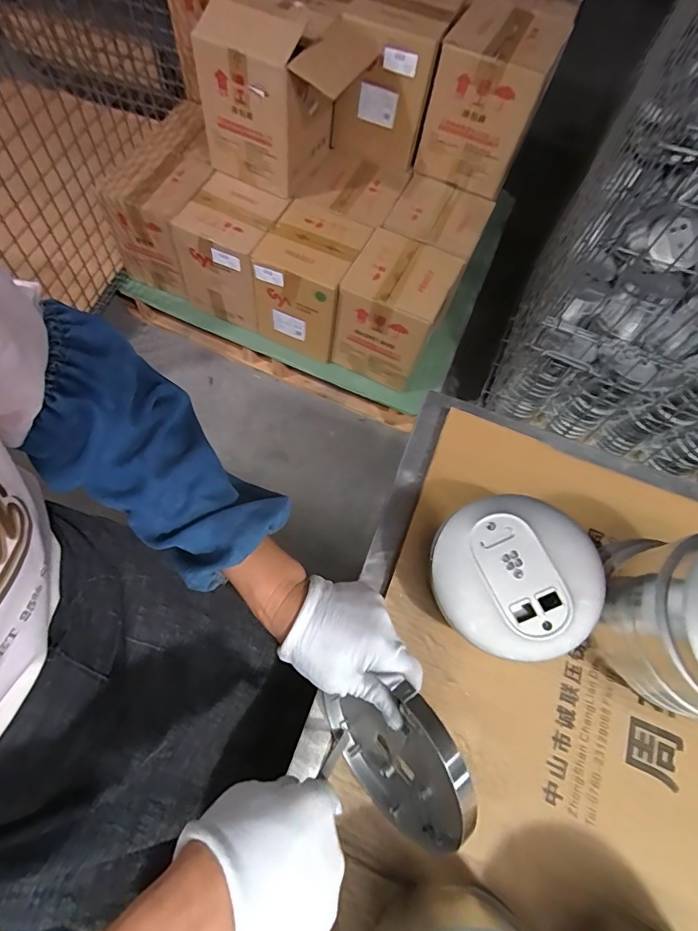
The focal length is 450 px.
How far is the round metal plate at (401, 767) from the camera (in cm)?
33.5
